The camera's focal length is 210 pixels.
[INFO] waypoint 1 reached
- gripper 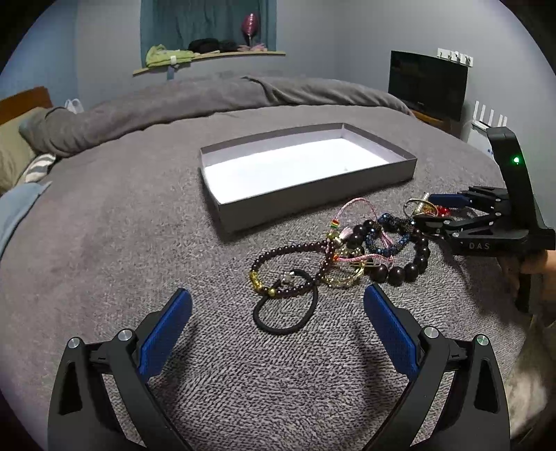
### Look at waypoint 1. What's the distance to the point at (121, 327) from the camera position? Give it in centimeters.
11.9 centimeters

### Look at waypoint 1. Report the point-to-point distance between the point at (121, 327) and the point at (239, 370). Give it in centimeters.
9.9 centimeters

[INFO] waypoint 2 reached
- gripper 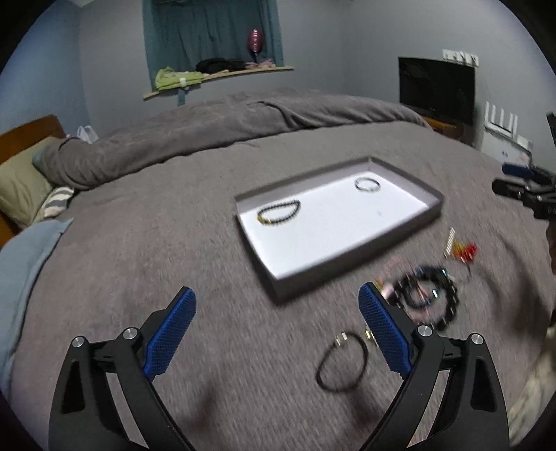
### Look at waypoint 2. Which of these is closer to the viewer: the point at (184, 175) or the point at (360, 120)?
The point at (184, 175)

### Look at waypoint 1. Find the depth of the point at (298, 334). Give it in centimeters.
12.0 centimeters

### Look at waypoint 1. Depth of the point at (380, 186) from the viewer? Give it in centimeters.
25.6 centimeters

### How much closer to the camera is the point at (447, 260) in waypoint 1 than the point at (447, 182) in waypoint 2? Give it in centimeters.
19.5 centimeters

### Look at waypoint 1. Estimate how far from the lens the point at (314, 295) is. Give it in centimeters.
14.6 centimeters

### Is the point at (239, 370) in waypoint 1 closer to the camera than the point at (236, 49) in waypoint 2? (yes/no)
Yes

